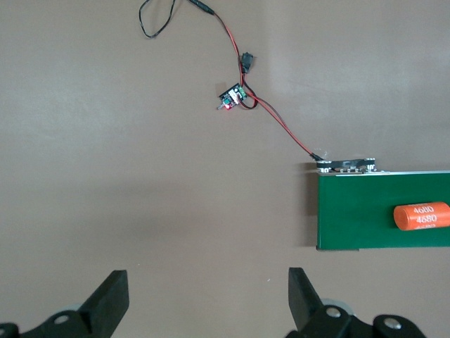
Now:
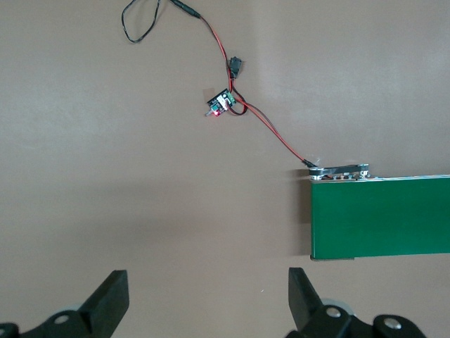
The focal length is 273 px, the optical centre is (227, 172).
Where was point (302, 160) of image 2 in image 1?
[310, 154]
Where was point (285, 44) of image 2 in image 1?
[296, 41]
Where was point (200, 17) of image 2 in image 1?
[214, 13]
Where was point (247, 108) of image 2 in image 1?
[258, 102]
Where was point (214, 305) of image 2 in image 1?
[222, 292]
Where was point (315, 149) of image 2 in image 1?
[323, 143]
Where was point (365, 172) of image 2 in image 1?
[371, 166]
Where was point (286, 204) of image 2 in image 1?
[293, 196]
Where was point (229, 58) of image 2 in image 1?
[241, 54]
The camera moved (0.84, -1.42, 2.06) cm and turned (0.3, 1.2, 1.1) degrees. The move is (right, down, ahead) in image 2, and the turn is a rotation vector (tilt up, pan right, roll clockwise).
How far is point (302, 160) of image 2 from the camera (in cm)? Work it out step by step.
Same point in image 1: (310, 154)
Lens distortion: small
Corrected for the turn = (310, 154) rotated by (-0.3, -1.2, -1.1) degrees = (303, 154)
Parallax in y = 154 - 160 = -6 px, too small to triangulate
Depth ≈ 56.6 cm
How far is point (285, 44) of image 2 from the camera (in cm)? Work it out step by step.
Same point in image 1: (296, 41)
Lens distortion: small
Corrected for the turn = (296, 41) rotated by (-0.3, -1.2, -1.1) degrees = (287, 42)
Parallax in x = 287 - 285 = 2 px, too small to triangulate
Depth ≈ 53.7 cm
